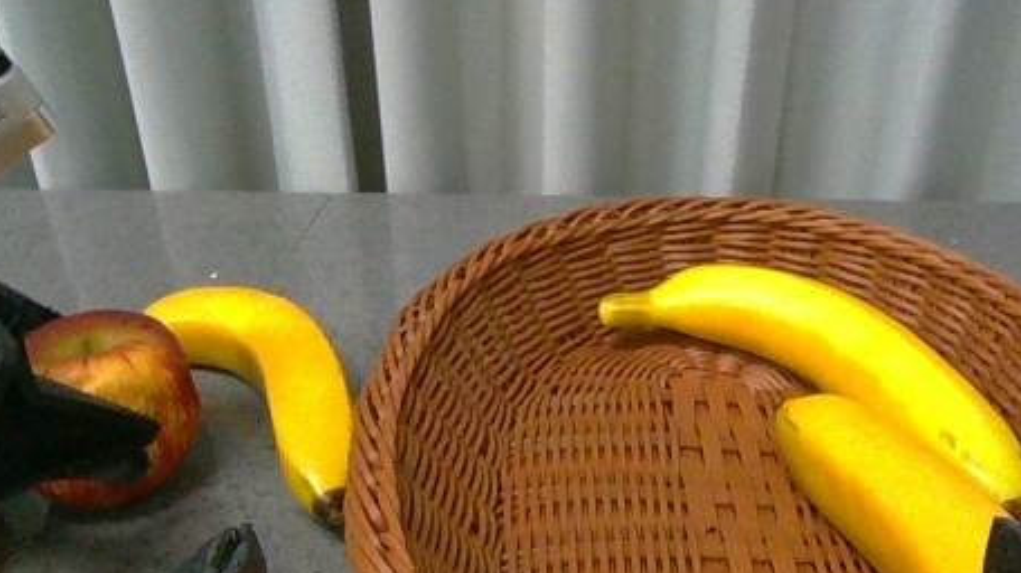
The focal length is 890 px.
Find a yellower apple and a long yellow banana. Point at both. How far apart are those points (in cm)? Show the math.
Yellower apple: pixel (124, 357), depth ~ 32.8 cm
Long yellow banana: pixel (800, 323), depth ~ 38.4 cm
Difference in the image plane ~ 26.7 cm
Depth difference = 38.4 - 32.8 = 5.6 cm
Straight-line distance = sqrt(difference in the image plane**2 + depth difference**2) = sqrt(26.7**2 + 5.6**2) = 27.3 cm
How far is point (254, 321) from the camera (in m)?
0.40
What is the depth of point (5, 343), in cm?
26.1
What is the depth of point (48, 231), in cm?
58.7
